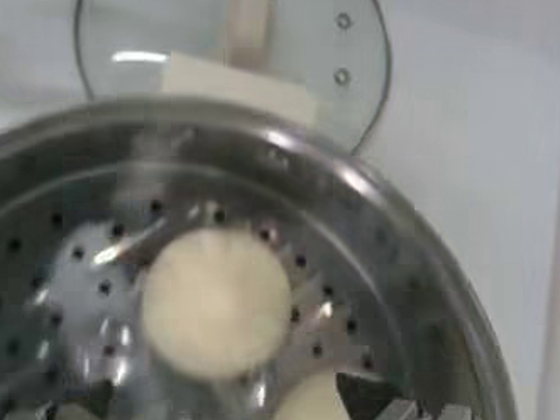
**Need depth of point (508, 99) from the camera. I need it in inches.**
21.6

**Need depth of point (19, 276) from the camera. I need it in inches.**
10.6

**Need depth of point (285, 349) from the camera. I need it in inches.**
11.6

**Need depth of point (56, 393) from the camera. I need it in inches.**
10.1

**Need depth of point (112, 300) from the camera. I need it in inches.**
10.9

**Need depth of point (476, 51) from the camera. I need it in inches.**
21.8

